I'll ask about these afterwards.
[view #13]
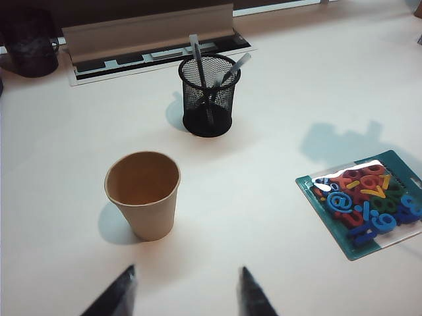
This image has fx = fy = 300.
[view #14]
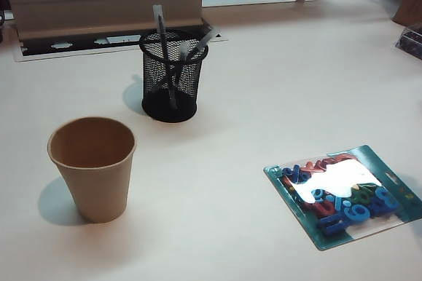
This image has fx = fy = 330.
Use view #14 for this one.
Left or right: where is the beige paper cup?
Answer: left
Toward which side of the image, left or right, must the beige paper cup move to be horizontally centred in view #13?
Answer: right
